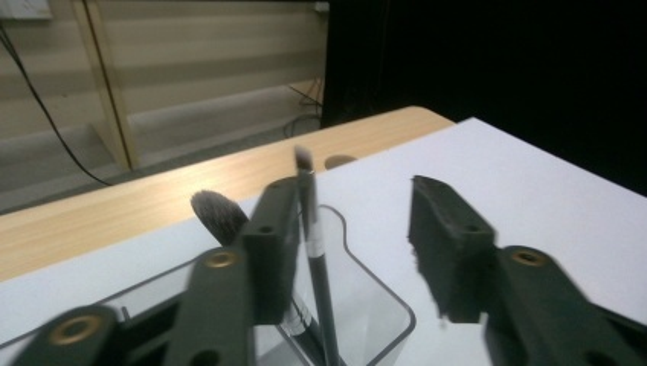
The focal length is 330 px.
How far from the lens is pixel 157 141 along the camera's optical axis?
145.2cm

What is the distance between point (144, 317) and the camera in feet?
0.204

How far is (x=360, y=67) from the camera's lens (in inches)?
51.57

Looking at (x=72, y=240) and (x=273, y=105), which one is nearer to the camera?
(x=72, y=240)

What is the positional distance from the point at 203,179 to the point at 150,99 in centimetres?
109.9

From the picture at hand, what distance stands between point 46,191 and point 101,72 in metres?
0.471

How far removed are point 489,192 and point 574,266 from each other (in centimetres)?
10.1

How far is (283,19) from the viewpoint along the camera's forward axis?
1.430 metres

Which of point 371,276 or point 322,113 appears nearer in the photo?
point 371,276

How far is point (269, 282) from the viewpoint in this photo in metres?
0.075

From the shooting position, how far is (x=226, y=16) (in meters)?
1.270

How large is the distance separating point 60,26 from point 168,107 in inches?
16.34

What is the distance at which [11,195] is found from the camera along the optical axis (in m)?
1.111

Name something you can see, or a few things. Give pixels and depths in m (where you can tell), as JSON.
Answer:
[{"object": "holder", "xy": [386, 310], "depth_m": 0.132}, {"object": "thin dark-handled brush", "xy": [318, 264]}]

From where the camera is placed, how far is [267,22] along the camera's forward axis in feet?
4.570

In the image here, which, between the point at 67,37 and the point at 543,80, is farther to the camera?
the point at 67,37

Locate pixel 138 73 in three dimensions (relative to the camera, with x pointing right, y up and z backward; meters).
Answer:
(-0.666, 0.391, -1.178)

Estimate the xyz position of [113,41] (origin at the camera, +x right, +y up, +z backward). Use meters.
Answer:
(-0.693, 0.465, -1.081)
